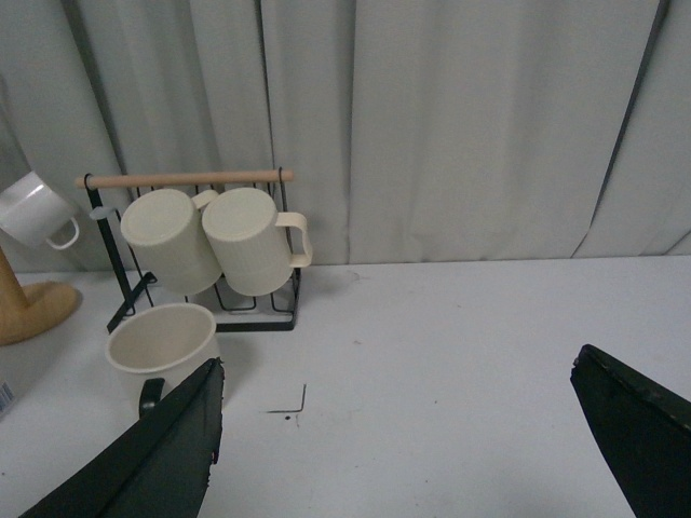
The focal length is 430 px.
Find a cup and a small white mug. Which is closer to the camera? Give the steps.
Cup: at (35, 210), depth ≈ 47.9 cm
Small white mug: at (162, 223), depth ≈ 42.1 cm
Compare the depths: 42.1 < 47.9
Closer: small white mug
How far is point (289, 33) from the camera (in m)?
0.443
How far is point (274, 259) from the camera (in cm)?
45.3
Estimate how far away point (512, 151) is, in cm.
52.7
